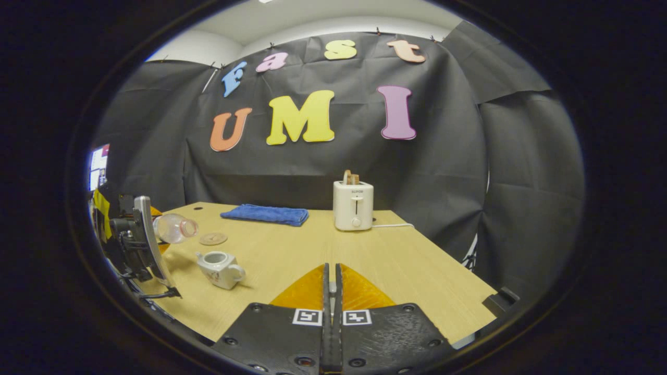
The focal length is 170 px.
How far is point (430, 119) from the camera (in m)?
0.611
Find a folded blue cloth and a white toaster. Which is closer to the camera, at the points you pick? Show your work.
Folded blue cloth: at (264, 214), depth ≈ 66.7 cm
White toaster: at (353, 204), depth ≈ 55.2 cm
Comparison: 55.2 < 66.7
Closer to the camera: white toaster
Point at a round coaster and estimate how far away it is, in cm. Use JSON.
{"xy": [212, 238], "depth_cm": 43.3}
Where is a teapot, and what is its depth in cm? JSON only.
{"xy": [220, 268], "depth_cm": 20.5}
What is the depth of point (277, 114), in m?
0.808
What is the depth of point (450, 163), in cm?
63.2
